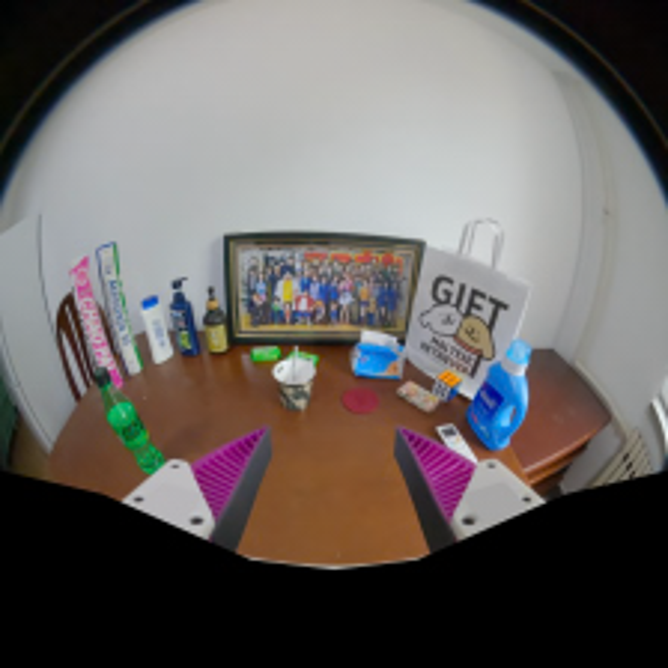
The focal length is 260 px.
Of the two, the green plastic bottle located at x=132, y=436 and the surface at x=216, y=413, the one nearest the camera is the green plastic bottle located at x=132, y=436.
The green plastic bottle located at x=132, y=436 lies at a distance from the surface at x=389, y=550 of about 18.2 in.
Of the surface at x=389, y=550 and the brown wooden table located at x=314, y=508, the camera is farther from the brown wooden table located at x=314, y=508.
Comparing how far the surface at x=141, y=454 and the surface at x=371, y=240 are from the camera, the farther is the surface at x=371, y=240.
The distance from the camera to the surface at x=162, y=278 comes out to 30.2 in.
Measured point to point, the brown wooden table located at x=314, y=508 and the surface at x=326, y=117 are 38.8 in apart.
